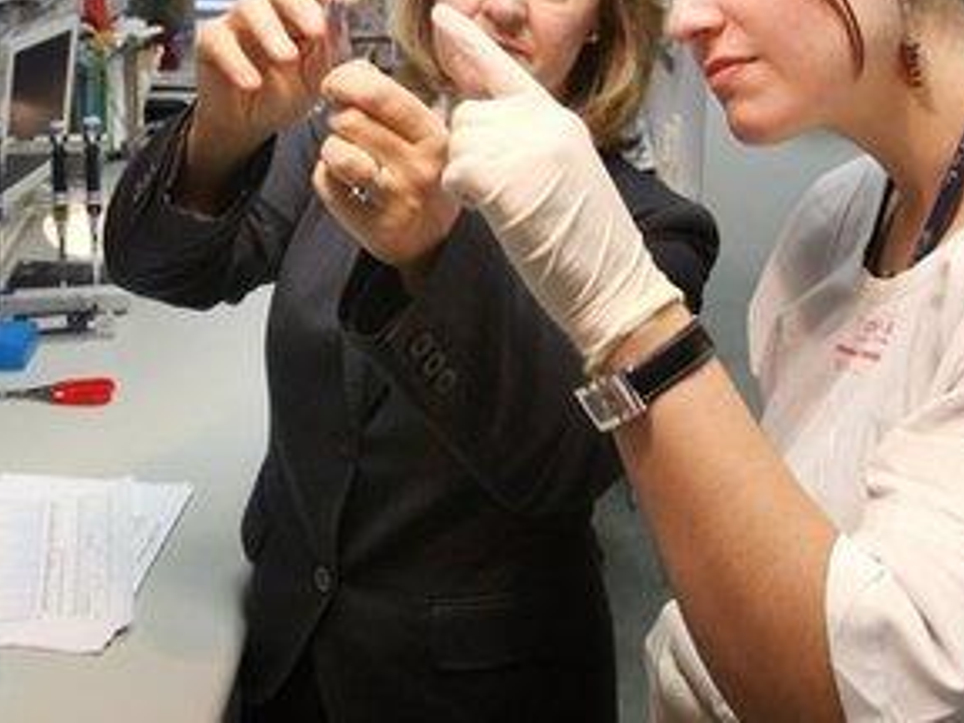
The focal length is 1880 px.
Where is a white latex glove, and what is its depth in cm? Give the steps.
Pixel: (543, 195)
Edge pixels: (433, 8), (627, 336)
Size in the image = √((627 − 433)² + (336 − 8)²) = 381 px
Physical size ≈ 21.1 cm
Depth = focal length × physical size ÷ size in the image = 1880 × 21.1 ÷ 381 = 104.1 cm
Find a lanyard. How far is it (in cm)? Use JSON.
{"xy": [945, 182], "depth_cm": 111.9}
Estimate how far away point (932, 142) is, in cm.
113.3
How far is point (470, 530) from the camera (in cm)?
130.0
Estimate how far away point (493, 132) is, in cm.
107.0
